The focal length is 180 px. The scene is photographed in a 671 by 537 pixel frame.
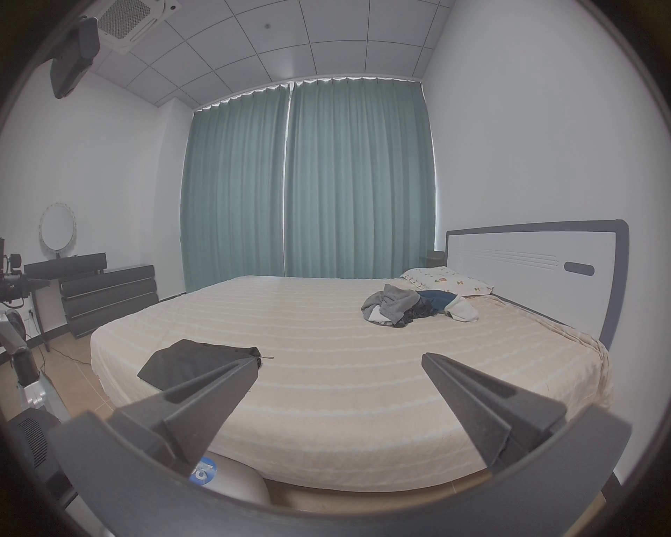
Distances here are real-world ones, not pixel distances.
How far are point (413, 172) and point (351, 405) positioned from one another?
2162 millimetres

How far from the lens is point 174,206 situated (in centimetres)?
192.0

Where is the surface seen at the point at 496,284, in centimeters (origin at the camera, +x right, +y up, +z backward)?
(100.0, -9.6, -89.1)

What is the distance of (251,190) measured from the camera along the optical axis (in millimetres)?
1948

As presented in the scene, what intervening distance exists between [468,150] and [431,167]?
2.271 feet

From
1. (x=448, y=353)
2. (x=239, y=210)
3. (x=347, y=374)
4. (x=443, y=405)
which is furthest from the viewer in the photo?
(x=239, y=210)

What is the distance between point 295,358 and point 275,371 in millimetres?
74

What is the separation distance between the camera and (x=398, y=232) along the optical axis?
1.904 metres

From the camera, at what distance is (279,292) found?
1.184 meters

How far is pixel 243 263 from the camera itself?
208.3 cm

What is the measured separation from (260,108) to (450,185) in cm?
247.3

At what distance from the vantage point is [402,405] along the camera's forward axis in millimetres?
307

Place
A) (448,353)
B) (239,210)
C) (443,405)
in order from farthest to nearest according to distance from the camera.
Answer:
(239,210), (448,353), (443,405)

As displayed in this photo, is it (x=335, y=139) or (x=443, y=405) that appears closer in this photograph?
(x=443, y=405)

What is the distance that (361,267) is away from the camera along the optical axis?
1.977m

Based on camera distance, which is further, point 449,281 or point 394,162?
point 394,162

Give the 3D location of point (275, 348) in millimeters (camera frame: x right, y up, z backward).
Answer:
(-187, -250, -524)

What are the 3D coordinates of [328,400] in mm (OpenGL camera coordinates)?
(-13, -278, -331)

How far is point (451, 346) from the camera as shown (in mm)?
500

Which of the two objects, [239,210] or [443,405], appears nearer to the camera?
[443,405]

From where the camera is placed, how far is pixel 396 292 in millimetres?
760

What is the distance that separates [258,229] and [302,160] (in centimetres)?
95.3

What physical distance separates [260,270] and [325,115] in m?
2.020
